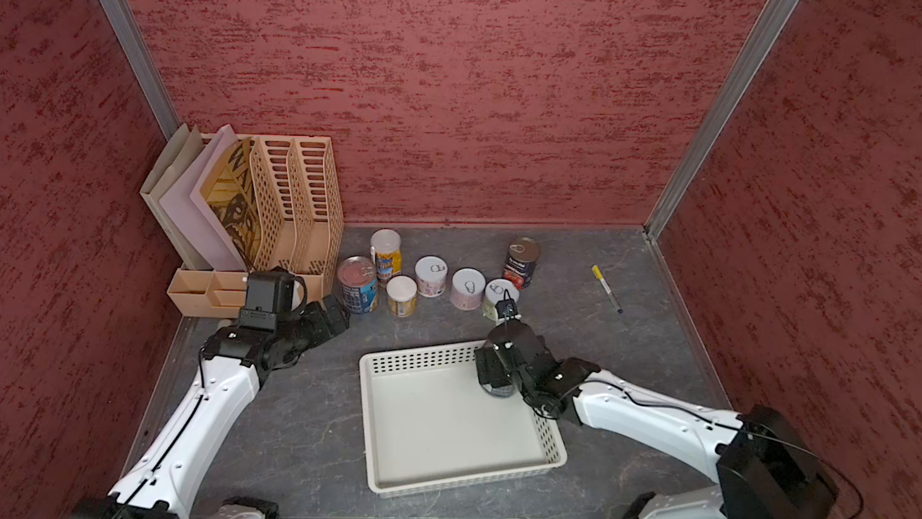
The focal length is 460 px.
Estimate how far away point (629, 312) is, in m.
1.068
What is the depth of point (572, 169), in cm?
112.8
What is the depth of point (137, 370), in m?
0.924
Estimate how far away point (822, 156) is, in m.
0.760
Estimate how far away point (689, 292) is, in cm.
112.0
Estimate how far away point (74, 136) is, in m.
0.749
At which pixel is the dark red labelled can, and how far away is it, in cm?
(524, 251), 103.9 cm
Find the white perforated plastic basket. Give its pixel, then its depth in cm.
(431, 422), 90.1 cm
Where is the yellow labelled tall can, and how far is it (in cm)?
(385, 244), 100.8 cm
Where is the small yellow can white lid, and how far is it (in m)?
(402, 290), 1.011 m
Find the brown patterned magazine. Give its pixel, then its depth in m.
(229, 190), 0.984 m
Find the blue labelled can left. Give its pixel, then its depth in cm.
(357, 274), 98.8 cm
